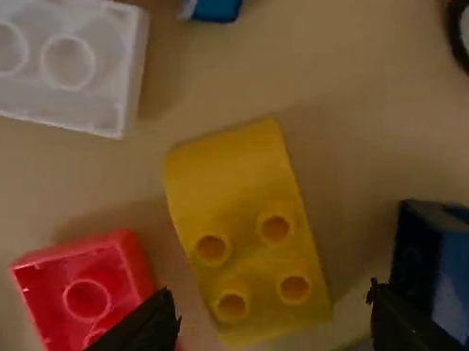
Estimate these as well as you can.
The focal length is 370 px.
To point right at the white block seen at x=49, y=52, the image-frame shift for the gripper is up.
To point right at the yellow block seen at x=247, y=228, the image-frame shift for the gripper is up.
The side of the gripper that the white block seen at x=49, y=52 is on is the left.
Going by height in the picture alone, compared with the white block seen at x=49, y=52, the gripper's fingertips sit lower.
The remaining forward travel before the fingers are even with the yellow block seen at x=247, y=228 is 0.009 m.
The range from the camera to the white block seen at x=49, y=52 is 0.089 m.
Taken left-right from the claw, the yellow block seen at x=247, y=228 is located 0.007 m to the left.
